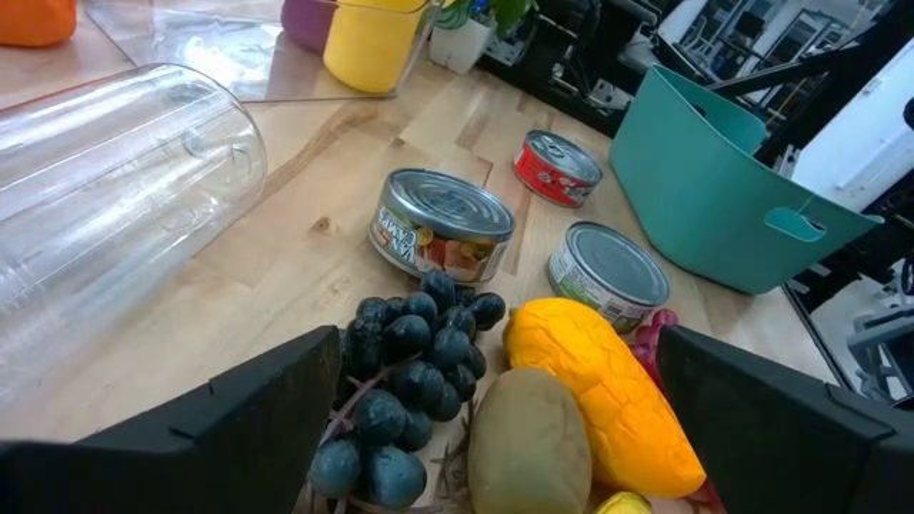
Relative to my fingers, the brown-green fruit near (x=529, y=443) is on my right.
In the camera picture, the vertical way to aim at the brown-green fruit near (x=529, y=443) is down.
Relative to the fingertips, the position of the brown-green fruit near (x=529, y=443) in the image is lower.
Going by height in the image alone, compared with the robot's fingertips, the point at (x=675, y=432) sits lower.
